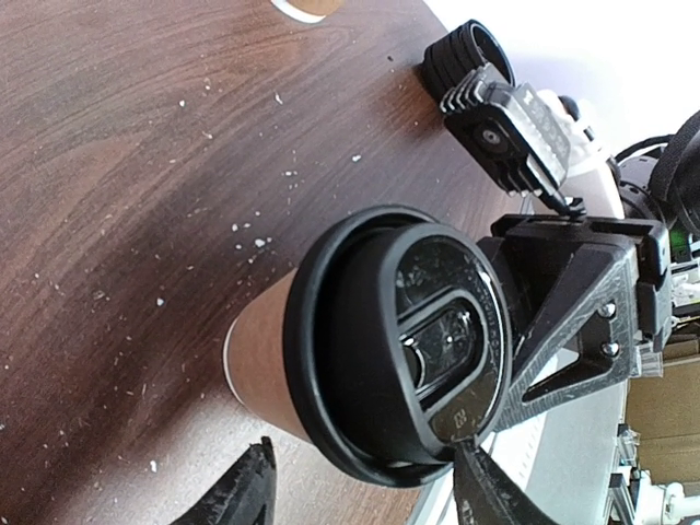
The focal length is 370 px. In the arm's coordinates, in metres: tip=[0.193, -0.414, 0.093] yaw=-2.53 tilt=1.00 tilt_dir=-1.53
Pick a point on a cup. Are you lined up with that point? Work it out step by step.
Cup: at (314, 15)
Going straight down, the gripper lands at: (363, 461)
Error right in the picture: about 0.003 m
Error up in the picture: about 0.300 m
Picture right, in the arm's axes = (cos(yaw), sin(yaw)) = (cos(-2.53), sin(-2.53)) = (-0.819, -0.574)
Picture up, in the arm's axes = (-sin(yaw), cos(yaw)) = (0.574, -0.819)
Move = error right * picture right + error up * picture up = 0.003 * (-0.819, -0.574) + 0.300 * (0.574, -0.819) = (0.170, -0.247) m
Goal = tip + move = (0.193, -0.414) + (0.170, -0.247) = (0.363, -0.661) m
Length of the move = sqrt(0.170^2 + (-0.247)^2) = 0.300 m
Lined up (within 0.02 m)? 0.300 >= 0.02, so no
